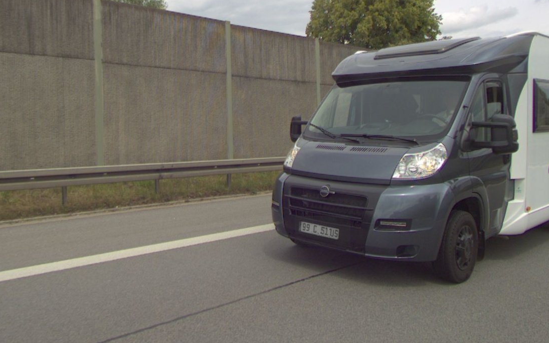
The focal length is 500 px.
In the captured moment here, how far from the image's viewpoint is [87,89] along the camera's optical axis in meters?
10.4

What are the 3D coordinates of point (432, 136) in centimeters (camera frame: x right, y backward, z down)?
(157, -533, -35)

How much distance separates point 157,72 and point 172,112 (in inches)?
40.6

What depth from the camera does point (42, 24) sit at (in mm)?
9491

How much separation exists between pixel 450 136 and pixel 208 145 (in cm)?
853

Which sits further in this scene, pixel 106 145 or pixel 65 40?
pixel 106 145

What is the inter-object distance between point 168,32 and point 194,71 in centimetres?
118

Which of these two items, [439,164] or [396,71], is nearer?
[439,164]

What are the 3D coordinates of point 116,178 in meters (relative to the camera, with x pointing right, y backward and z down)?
(-2.84, -8.74, 0.13)

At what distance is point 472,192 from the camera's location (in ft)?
16.8

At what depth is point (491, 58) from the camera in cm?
558

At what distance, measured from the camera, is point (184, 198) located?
1001 cm

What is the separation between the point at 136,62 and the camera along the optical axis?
11.2 metres

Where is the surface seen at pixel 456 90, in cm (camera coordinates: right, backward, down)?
(219, -643, -96)

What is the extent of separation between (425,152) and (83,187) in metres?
6.97

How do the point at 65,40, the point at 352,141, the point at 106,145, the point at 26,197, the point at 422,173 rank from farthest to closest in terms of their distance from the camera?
the point at 106,145 > the point at 65,40 > the point at 26,197 > the point at 352,141 > the point at 422,173

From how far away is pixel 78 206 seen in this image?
27.4 ft

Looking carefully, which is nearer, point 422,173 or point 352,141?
point 422,173

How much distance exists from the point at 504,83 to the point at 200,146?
8.07 meters

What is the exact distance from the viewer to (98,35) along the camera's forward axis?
10476mm

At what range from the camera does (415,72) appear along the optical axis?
611 cm

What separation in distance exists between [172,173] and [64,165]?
2123mm

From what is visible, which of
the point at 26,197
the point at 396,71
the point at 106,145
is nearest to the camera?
the point at 396,71
